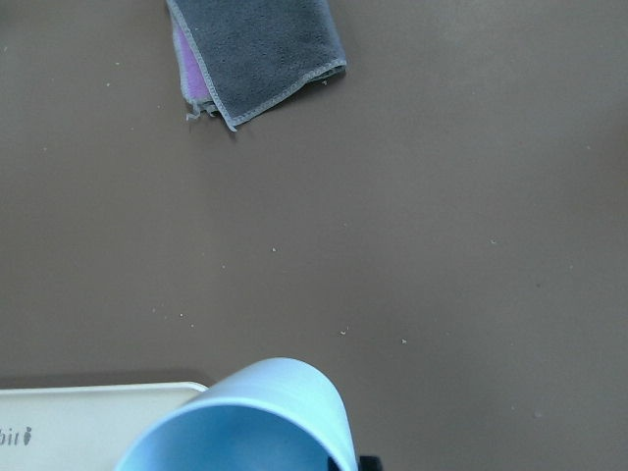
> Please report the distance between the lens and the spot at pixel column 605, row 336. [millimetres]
316
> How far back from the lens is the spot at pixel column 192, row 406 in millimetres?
178
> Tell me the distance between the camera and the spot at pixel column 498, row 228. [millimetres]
329
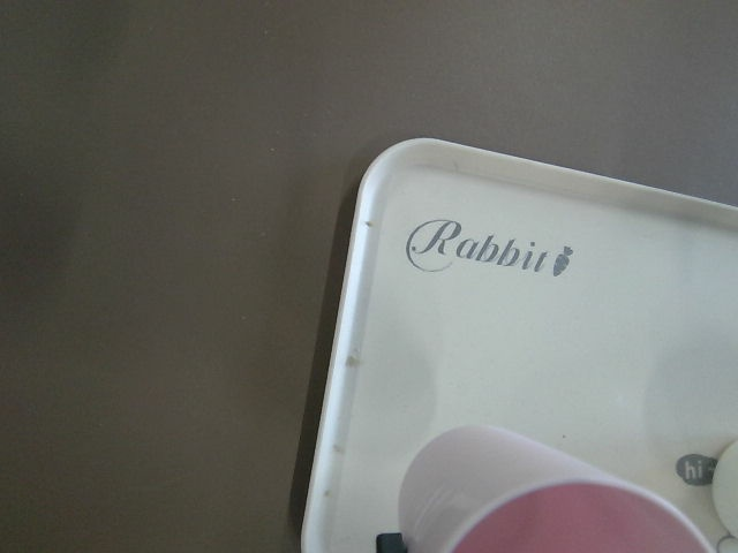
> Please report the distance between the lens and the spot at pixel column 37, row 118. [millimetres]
241
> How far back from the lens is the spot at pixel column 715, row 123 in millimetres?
305
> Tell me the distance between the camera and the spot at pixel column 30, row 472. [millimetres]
228
